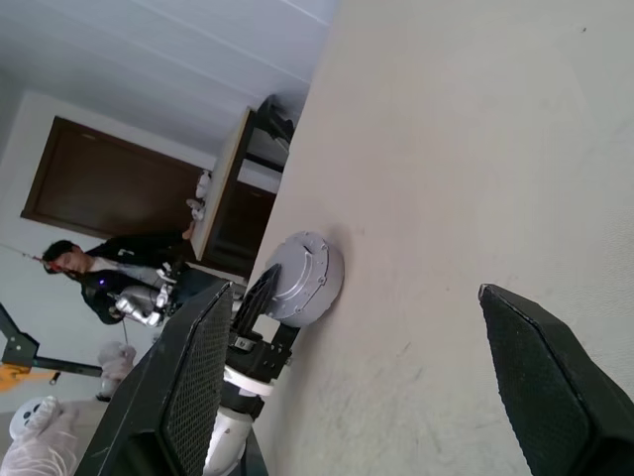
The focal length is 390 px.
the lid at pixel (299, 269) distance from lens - 14 inches
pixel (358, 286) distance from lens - 12 inches
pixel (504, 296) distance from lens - 4 inches
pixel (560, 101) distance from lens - 8 inches
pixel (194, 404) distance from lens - 3 inches
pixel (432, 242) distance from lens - 10 inches
